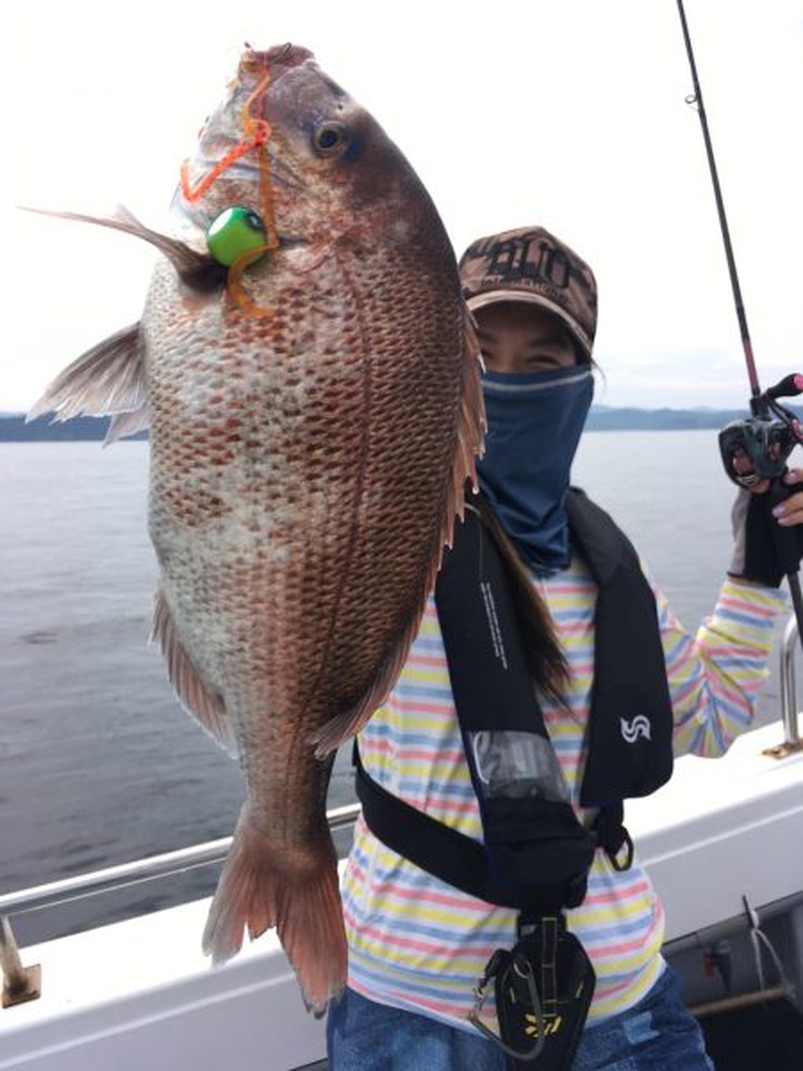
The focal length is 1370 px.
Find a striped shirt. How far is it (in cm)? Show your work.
Pixel: (432, 775)
Endpoints: (357, 989), (736, 586)
Apparent size = √((736 − 357)² + (989 − 586)²) = 553 px
Physical size ≈ 67.9 cm
Depth = focal length × physical size ÷ apparent size = 1370 × 67.9 ÷ 553 = 168.2 cm
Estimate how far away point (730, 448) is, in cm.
196.7
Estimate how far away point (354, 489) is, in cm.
136.3
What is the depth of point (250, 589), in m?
1.37
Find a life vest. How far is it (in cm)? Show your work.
Pixel: (520, 738)
Endpoints: (502, 902), (584, 495)
Apparent size = √((584 − 502)² + (902 − 495)²) = 415 px
Physical size ≈ 50.7 cm
Depth = focal length × physical size ÷ apparent size = 1370 × 50.7 ÷ 415 = 167.4 cm
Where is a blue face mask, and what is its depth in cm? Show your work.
Pixel: (534, 456)
Endpoints: (532, 566), (536, 372)
Apparent size = √((536 − 532)² + (566 − 372)²) = 194 px
Physical size ≈ 25.6 cm
Depth = focal length × physical size ÷ apparent size = 1370 × 25.6 ÷ 194 = 180.8 cm
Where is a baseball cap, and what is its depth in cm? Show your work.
Pixel: (532, 277)
Endpoints: (466, 250), (595, 304)
Apparent size = √((595 − 466)² + (304 − 250)²) = 140 px
Physical size ≈ 17.7 cm
Depth = focal length × physical size ÷ apparent size = 1370 × 17.7 ÷ 140 = 173.2 cm
